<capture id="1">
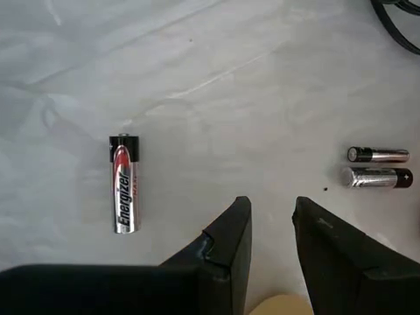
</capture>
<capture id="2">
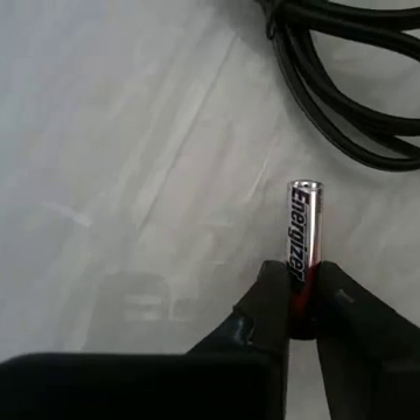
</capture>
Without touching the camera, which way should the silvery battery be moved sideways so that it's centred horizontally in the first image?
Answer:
Right.
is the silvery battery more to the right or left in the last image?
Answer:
Right.
